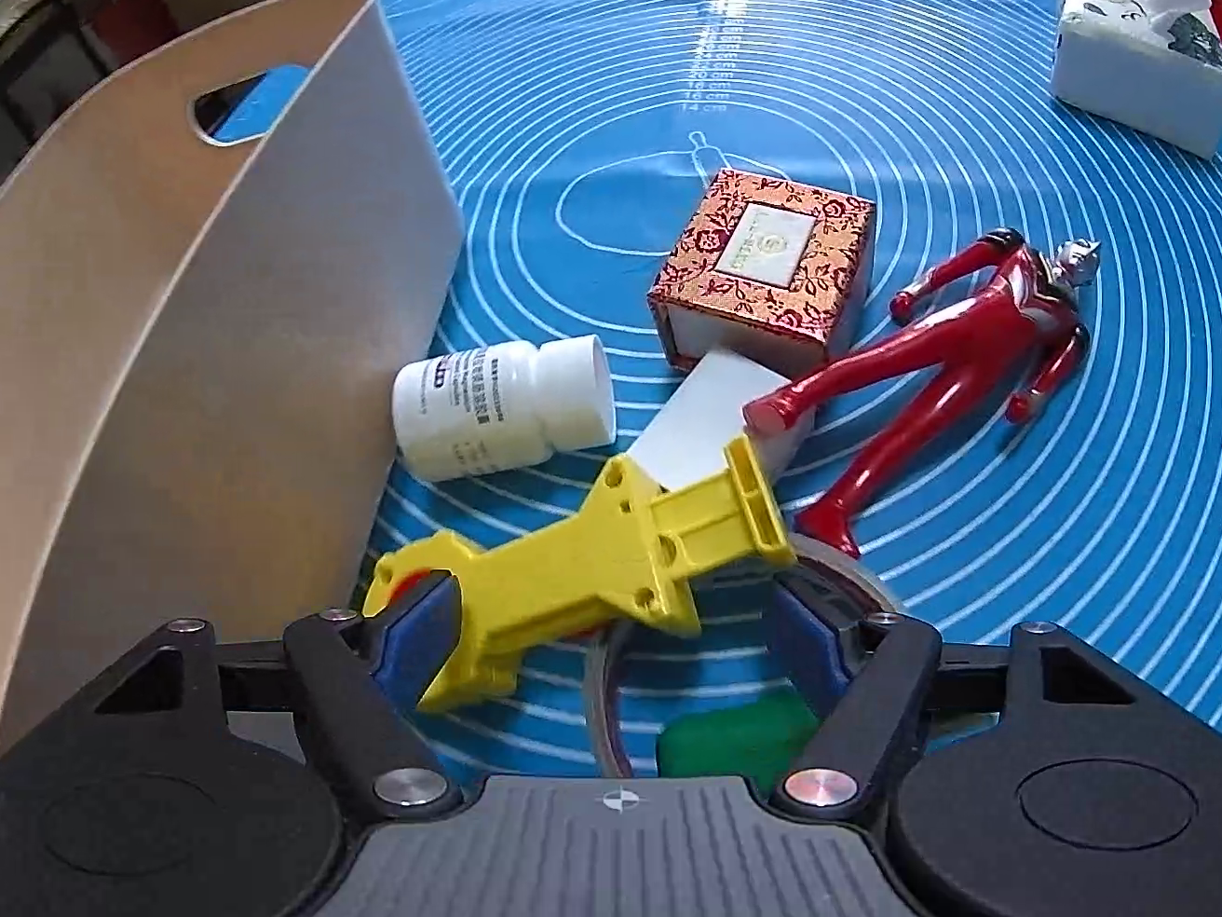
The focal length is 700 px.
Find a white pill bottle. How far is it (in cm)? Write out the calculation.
Pixel: (504, 405)
Edge pixels: (493, 346), (513, 470)
Size in the image = √((513 - 493)² + (470 - 346)²) = 126 px
Real size ≈ 3.5 cm
Distance = focal length × real size / size in the image = 700 × 3.5 / 126 = 19.4 cm
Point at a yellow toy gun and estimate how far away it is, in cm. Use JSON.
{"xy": [606, 554], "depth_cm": 14.9}
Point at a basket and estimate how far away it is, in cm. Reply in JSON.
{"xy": [252, 294], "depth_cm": 13.8}
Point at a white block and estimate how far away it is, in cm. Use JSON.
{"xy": [709, 415], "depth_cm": 18.3}
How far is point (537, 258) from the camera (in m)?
0.258
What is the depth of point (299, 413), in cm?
16.1
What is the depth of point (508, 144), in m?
0.303
